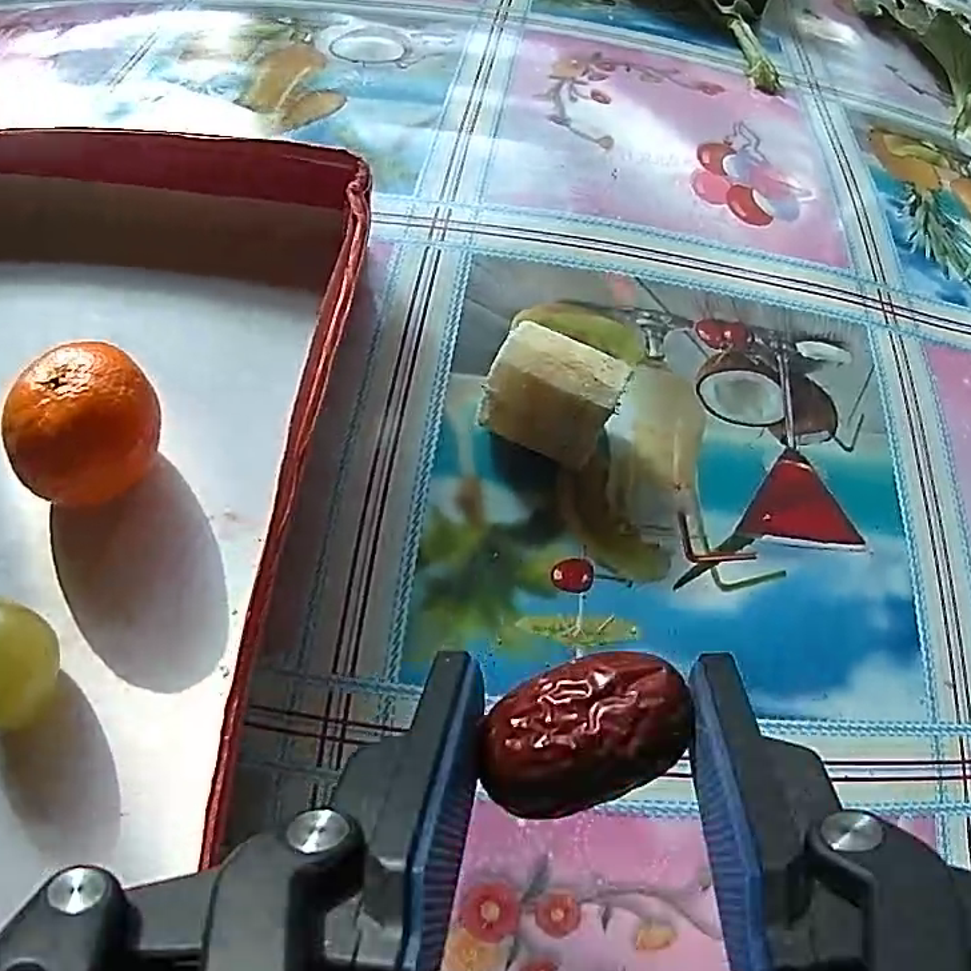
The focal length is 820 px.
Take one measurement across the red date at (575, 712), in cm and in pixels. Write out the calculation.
Actual size ≈ 2.1 cm
Edge pixels: (556, 665), (612, 798)
Size in pixels = √((612 - 556)² + (798 - 665)²) = 144 px
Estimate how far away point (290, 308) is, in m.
0.20
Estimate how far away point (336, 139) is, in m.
0.25
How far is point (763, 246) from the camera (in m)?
0.26
